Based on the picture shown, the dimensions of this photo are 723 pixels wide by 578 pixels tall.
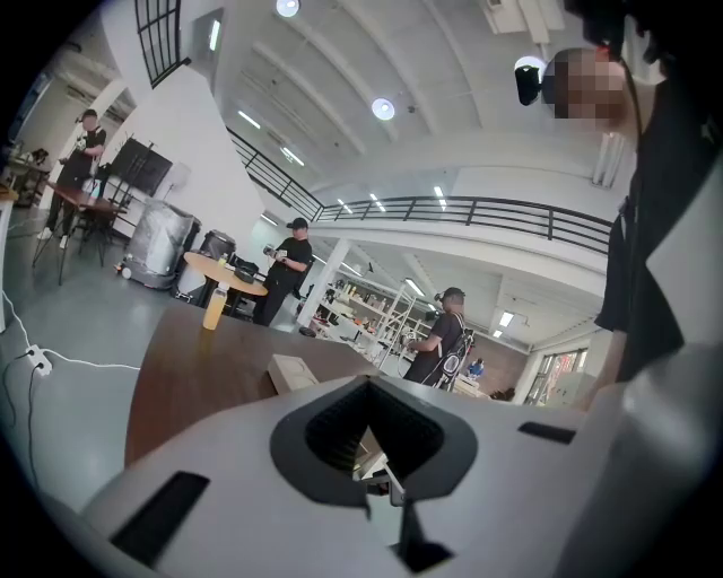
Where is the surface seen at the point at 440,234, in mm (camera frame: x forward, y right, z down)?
(2381, 1138, -856)

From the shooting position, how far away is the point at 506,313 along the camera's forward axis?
110.64 inches

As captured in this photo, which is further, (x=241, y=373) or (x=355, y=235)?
(x=355, y=235)

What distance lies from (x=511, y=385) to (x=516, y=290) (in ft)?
14.26

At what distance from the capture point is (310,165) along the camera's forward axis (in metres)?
6.34

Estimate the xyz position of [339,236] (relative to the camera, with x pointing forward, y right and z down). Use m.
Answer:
(4.047, -0.603, -1.336)

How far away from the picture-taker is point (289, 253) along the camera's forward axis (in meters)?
2.05

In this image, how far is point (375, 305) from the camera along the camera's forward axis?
296.6cm

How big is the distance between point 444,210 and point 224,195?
14.066 feet

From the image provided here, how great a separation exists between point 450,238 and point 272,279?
2.52m

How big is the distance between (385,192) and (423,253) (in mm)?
4611

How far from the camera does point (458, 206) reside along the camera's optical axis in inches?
101.91

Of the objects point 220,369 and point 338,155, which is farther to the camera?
point 338,155

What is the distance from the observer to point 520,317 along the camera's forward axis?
2.72 meters

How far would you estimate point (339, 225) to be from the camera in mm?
4092

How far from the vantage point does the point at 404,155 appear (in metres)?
4.02

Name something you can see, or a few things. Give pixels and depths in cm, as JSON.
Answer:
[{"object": "box", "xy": [297, 369], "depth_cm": 52.3}]

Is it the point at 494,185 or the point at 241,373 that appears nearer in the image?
the point at 241,373
